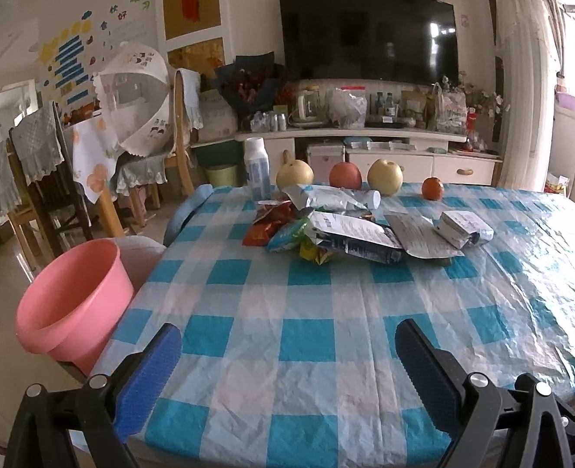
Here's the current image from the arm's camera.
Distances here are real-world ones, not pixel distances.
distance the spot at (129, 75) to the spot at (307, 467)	163.5cm
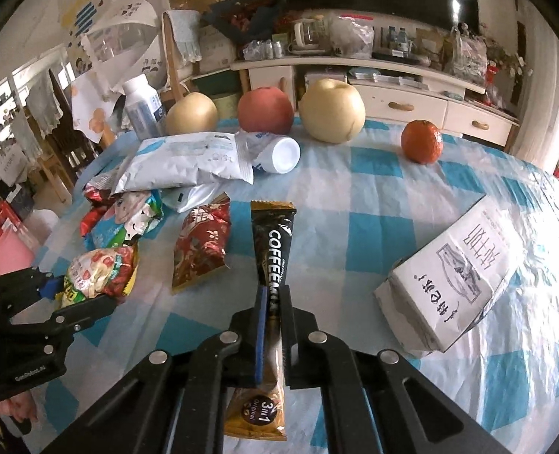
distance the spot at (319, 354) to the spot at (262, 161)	18.2cm
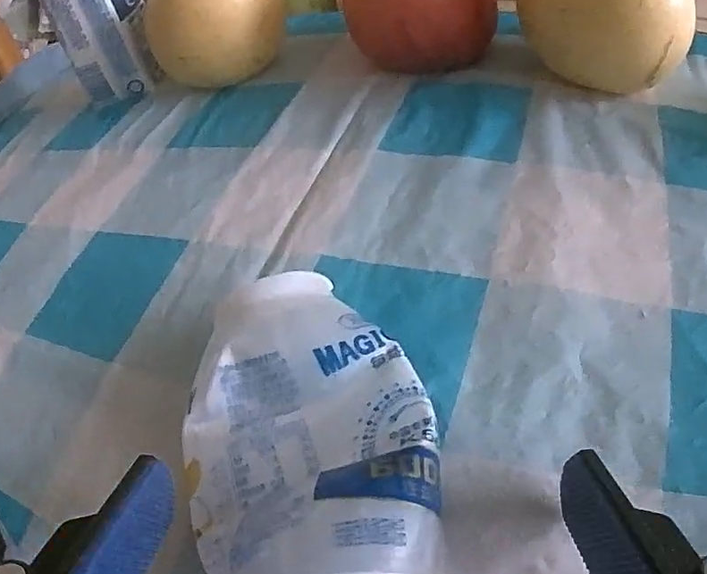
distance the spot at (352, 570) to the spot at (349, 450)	3.2cm
